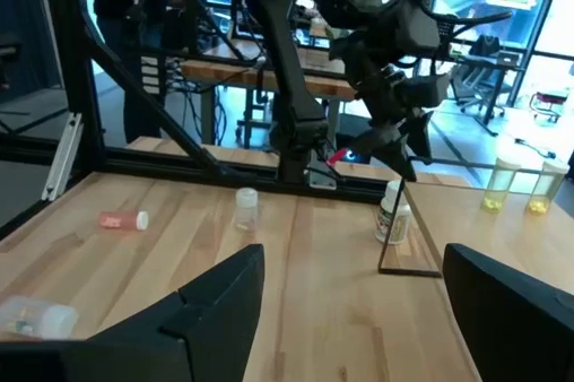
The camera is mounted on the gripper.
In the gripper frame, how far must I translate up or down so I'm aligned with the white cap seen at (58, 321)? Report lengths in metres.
Down: 0.18 meters
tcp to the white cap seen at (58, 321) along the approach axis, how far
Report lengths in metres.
0.19 meters
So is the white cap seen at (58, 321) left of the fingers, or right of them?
Left
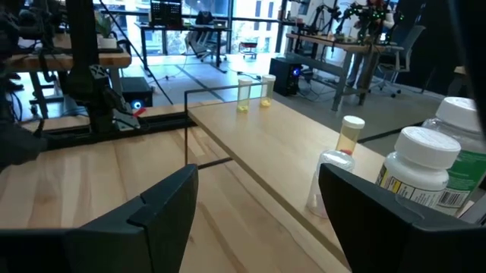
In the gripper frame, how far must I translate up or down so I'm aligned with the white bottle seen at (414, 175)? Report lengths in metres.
Down: 0.05 meters
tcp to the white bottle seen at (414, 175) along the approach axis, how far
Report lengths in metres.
0.08 meters
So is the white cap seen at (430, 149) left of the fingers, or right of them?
Right
